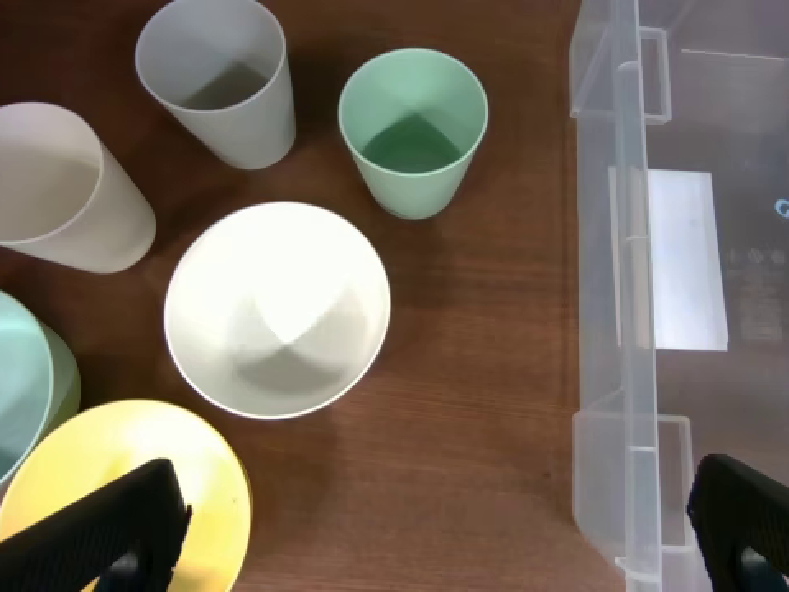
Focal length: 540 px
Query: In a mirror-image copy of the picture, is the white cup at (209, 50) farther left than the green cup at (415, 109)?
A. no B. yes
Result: A. no
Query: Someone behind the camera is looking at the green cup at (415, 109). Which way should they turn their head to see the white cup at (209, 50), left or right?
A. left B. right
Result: A. left
